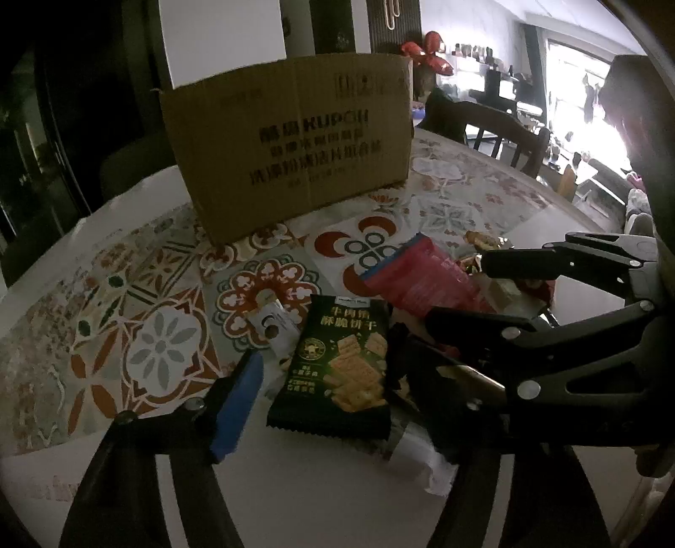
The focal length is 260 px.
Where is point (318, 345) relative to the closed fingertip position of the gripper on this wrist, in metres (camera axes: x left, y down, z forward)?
(0.008, -0.006, -0.005)

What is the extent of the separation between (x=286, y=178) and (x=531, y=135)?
53.8cm

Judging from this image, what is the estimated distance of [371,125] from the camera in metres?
0.208

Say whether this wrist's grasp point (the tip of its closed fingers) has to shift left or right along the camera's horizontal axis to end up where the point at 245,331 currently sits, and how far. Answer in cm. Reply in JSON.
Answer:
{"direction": "left", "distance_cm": 5.8}

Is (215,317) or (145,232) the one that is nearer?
(215,317)

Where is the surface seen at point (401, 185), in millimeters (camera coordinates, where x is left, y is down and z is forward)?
(-77, -116, 275)

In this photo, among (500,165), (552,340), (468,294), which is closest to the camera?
(552,340)

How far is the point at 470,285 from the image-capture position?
137 millimetres

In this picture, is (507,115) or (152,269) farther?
(507,115)

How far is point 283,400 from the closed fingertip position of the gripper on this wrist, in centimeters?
3.7

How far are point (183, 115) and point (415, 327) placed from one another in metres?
0.207

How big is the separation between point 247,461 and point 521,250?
19.2cm

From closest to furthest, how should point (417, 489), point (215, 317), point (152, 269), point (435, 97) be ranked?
1. point (417, 489)
2. point (215, 317)
3. point (152, 269)
4. point (435, 97)

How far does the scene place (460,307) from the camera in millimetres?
130

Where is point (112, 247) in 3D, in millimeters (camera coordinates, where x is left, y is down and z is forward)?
(319, -56, 269)

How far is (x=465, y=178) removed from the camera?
290 mm

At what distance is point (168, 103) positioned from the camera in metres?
0.117

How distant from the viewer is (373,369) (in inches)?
4.51

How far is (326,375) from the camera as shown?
0.370 ft

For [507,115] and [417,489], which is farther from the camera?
[507,115]

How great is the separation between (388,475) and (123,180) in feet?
2.417

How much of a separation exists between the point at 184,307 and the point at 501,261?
228mm

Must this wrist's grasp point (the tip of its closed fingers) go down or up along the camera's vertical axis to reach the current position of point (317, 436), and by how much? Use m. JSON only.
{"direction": "down", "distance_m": 0.040}

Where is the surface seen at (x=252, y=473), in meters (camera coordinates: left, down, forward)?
(0.041, 0.094, 0.101)

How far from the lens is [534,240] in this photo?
20.0cm

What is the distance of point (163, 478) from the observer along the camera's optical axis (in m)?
0.093

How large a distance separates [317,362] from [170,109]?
7.52 inches
